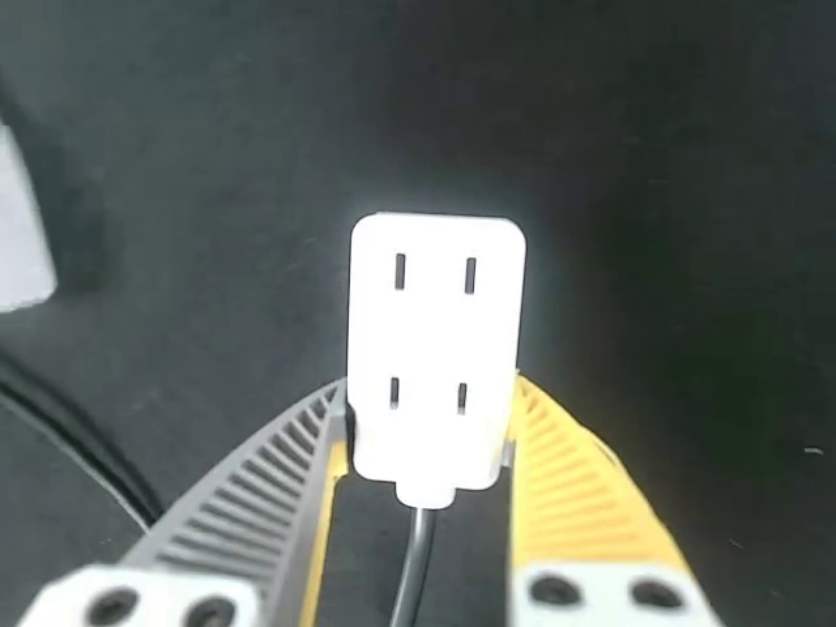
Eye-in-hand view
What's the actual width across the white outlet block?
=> Approx. 3.4 cm
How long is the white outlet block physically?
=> Approx. 6.0 cm
